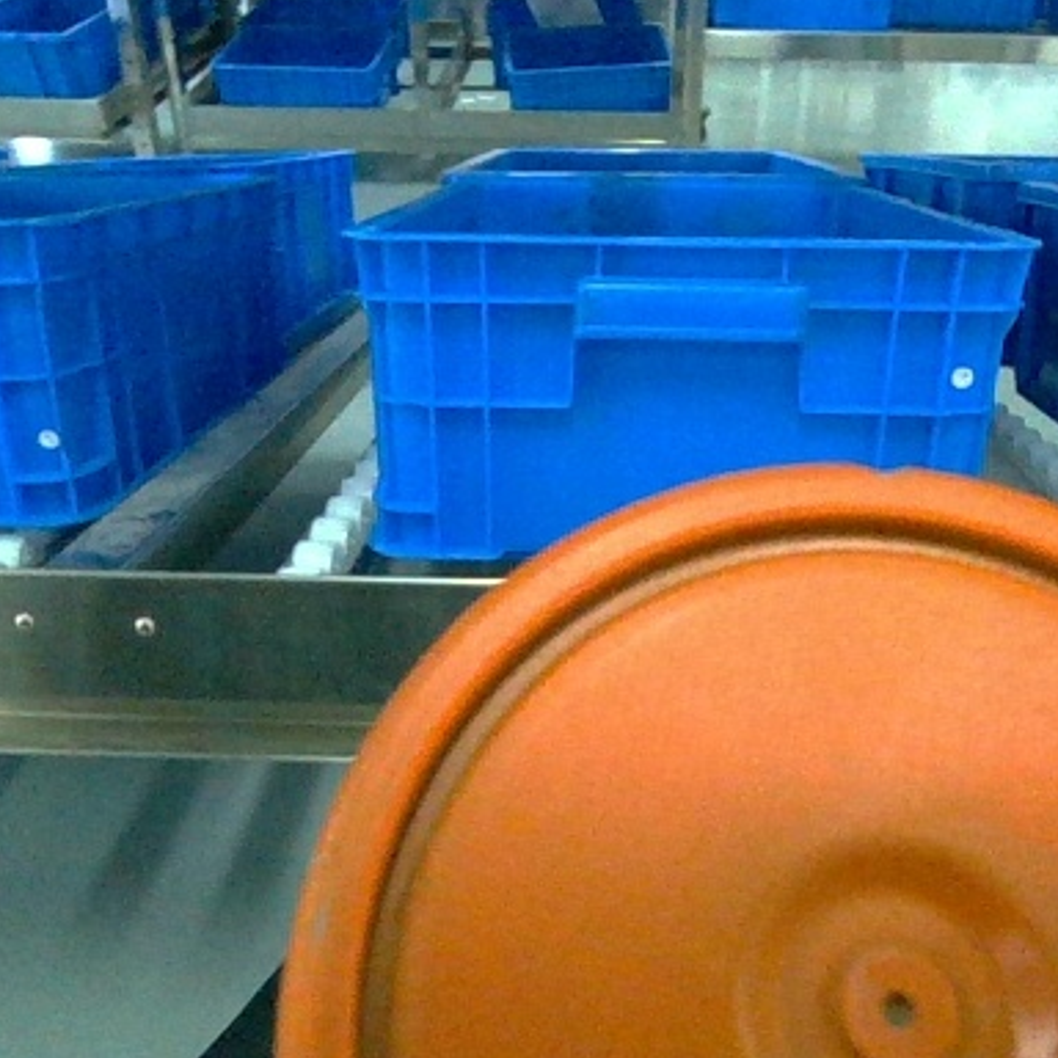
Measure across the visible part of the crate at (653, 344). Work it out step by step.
True size ~ 29.5 cm
Edge pixels: (374, 364), (1006, 320)
Apparent size = sqrt((1006 - 374)**2 + (364 - 320)**2) = 634 px
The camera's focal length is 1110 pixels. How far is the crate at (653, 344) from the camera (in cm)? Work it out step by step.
Distance = focal length * true size / apparent size = 1110 * 29.5 / 634 = 51.6 cm
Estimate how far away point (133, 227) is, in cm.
63.3
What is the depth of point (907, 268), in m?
0.494
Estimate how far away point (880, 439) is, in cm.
52.9
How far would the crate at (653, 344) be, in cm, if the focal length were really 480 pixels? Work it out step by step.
Distance = focal length * true size / apparent size = 480 * 29.5 / 634 = 22.3 cm
